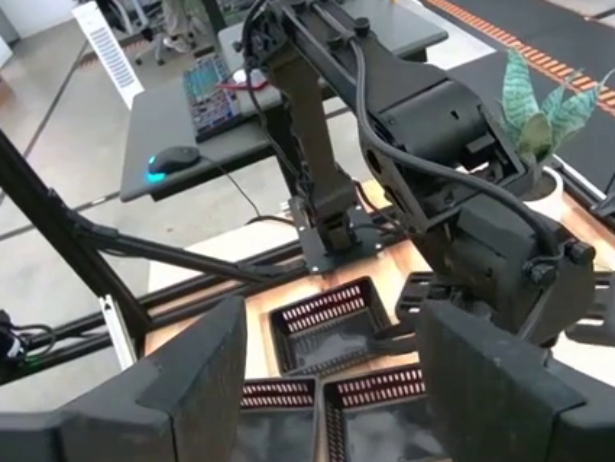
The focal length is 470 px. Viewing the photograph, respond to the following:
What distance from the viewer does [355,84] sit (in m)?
0.350

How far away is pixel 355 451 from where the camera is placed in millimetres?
553

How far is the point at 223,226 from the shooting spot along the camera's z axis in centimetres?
244.3

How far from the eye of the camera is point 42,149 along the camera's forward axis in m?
3.986

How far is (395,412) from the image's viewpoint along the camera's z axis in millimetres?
576

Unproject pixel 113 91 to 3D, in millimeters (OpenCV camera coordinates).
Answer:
(-1923, -1374, 4576)

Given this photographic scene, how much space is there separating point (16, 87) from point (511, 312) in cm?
658.9

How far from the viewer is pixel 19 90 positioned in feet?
17.863

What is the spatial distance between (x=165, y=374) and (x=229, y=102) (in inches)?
45.88

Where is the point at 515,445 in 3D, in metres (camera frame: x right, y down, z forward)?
(0.031, 0.032, 0.070)

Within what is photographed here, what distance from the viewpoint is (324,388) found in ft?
1.865

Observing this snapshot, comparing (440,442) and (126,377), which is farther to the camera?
(440,442)

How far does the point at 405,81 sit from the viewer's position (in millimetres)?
338

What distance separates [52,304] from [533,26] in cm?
338.8

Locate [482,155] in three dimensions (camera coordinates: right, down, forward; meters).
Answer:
(0.119, -0.051, 0.323)

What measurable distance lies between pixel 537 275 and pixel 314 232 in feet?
1.874

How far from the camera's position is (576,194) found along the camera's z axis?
740 mm

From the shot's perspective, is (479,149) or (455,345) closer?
(455,345)

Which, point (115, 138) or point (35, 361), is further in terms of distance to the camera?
point (115, 138)

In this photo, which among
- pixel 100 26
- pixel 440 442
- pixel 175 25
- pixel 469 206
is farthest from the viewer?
pixel 175 25

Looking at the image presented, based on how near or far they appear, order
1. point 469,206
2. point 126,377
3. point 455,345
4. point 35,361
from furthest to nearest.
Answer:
1. point 35,361
2. point 469,206
3. point 455,345
4. point 126,377

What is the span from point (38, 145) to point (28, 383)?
2.783 meters

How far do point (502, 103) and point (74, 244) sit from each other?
62.5 centimetres
